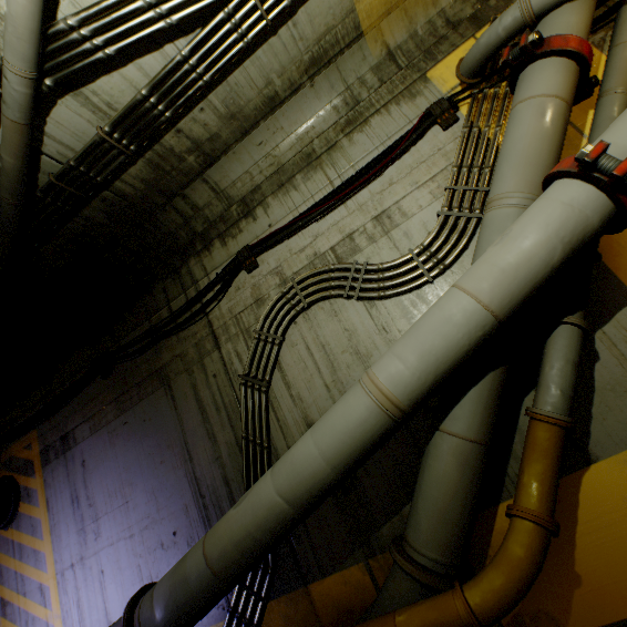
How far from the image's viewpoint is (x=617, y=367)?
3.06 m

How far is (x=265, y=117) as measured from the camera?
4832mm

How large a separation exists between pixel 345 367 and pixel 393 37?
13.9 feet

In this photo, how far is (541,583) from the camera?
2.95 meters

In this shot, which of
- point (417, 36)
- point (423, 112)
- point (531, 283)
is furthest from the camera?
point (417, 36)

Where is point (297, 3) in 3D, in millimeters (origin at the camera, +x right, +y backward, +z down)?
(-173, -3880, -3338)

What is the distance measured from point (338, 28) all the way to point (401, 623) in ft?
19.1

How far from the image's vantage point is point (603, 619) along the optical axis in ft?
9.02

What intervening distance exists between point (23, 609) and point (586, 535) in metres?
7.55

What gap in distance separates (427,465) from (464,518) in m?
0.45

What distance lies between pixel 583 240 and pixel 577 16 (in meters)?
2.31

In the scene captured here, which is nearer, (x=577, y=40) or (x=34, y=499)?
(x=577, y=40)

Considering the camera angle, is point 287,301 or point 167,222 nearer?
point 287,301

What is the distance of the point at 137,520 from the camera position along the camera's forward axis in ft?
15.8

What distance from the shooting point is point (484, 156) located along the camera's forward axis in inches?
153

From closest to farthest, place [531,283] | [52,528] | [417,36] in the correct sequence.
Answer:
1. [531,283]
2. [417,36]
3. [52,528]

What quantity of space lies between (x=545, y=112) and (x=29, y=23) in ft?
14.3

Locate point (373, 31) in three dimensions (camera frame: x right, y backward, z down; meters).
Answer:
(0.75, -4.47, -3.51)

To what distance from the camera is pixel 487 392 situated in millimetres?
2802

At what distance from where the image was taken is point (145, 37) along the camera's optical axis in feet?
11.3

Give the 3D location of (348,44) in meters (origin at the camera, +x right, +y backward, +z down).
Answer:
(0.44, -4.49, -3.36)

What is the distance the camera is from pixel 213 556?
2.90m

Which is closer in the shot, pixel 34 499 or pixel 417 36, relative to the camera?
pixel 417 36
